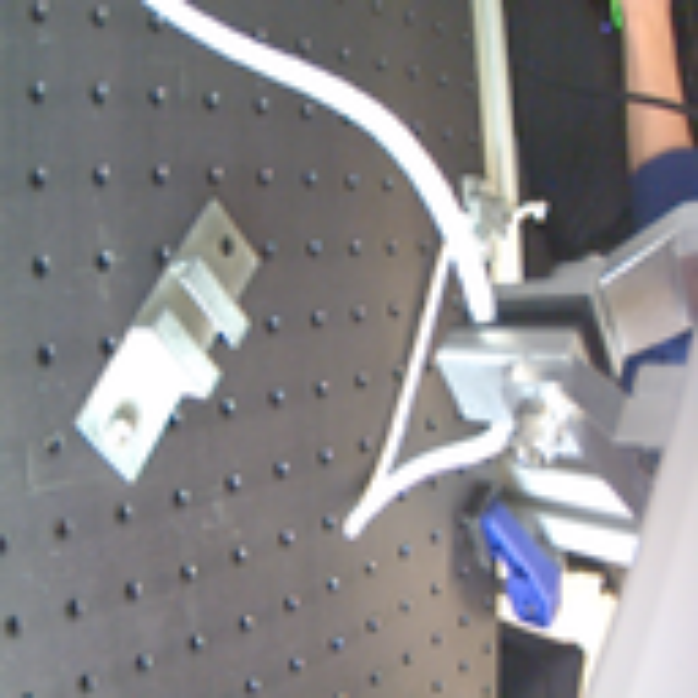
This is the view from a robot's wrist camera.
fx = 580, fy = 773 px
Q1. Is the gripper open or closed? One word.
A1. Closed

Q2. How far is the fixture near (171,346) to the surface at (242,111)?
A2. 9.1 centimeters.

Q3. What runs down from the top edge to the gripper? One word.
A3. Cable

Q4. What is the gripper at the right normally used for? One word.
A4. Grasping

